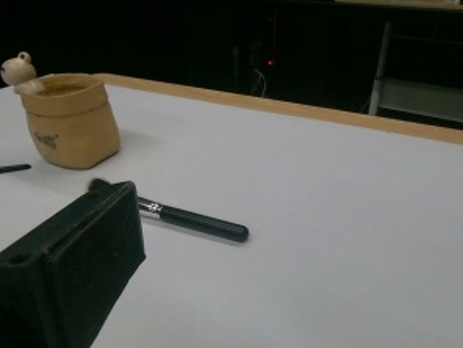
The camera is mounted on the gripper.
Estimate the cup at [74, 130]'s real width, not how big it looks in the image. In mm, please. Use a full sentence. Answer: The width of the cup at [74, 130] is 76 mm.
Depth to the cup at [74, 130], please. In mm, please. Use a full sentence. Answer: The cup at [74, 130] appears at a camera distance of 320 mm.
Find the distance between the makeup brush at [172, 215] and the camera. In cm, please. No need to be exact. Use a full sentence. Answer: Relative to the camera, the makeup brush at [172, 215] sits at a depth of 26 cm.
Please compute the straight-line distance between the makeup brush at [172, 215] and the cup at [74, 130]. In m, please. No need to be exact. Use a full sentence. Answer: The distance from the makeup brush at [172, 215] to the cup at [74, 130] is 0.15 m.
